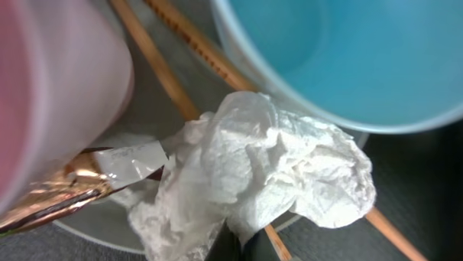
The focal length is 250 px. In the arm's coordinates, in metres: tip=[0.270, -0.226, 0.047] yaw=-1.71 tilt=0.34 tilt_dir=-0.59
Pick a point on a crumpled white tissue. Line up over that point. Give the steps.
Crumpled white tissue: pixel (260, 168)
Where the gripper would land: (230, 182)
Error right in the image ≈ 0.006 m
Error up in the image ≈ 0.023 m
Image right, in the arm's axes = (cos(yaw), sin(yaw)) = (cos(-1.71), sin(-1.71)) = (-0.139, -0.990)
Image up, in the arm's axes = (-sin(yaw), cos(yaw)) = (0.990, -0.139)
Move = error right × image right + error up × image up = 0.006 × (-0.139, -0.990) + 0.023 × (0.990, -0.139) = (0.022, -0.009) m
New position = tip + move = (0.270, -0.226) + (0.022, -0.009) = (0.292, -0.235) m
Length of the move = √(0.022² + (-0.009)²) = 0.024 m
Already lined up (within 0.02 m)? 0.024 ≥ 0.02, so no
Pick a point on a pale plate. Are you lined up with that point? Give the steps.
Pale plate: pixel (91, 229)
Where the gripper would land: (230, 182)
Error right in the image ≈ -0.077 m
Error up in the image ≈ -0.024 m
Image right, in the arm's axes = (cos(yaw), sin(yaw)) = (cos(-1.71), sin(-1.71)) = (-0.139, -0.990)
Image up, in the arm's axes = (-sin(yaw), cos(yaw)) = (0.990, -0.139)
Move = error right × image right + error up × image up = -0.077 × (-0.139, -0.990) + (-0.024) × (0.990, -0.139) = (-0.013, 0.080) m
New position = tip + move = (0.270, -0.226) + (-0.013, 0.080) = (0.257, -0.146) m
Length of the move = √((-0.013)² + 0.080²) = 0.081 m
Lined up (within 0.02 m)? 0.081 ≥ 0.02, so no
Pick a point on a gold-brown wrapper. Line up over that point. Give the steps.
Gold-brown wrapper: pixel (53, 190)
Where the gripper would land: (230, 182)
Error right in the image ≈ -0.069 m
Error up in the image ≈ 0.015 m (measured in the arm's xy plane; from this camera angle, the point appears below the landing spot)
Image right, in the arm's axes = (cos(yaw), sin(yaw)) = (cos(-1.71), sin(-1.71)) = (-0.139, -0.990)
Image up, in the arm's axes = (-sin(yaw), cos(yaw)) = (0.990, -0.139)
Move = error right × image right + error up × image up = -0.069 × (-0.139, -0.990) + 0.015 × (0.990, -0.139) = (0.024, 0.066) m
New position = tip + move = (0.270, -0.226) + (0.024, 0.066) = (0.294, -0.160) m
Length of the move = √(0.024² + 0.066²) = 0.070 m
Already lined up (within 0.02 m)? 0.070 ≥ 0.02, so no
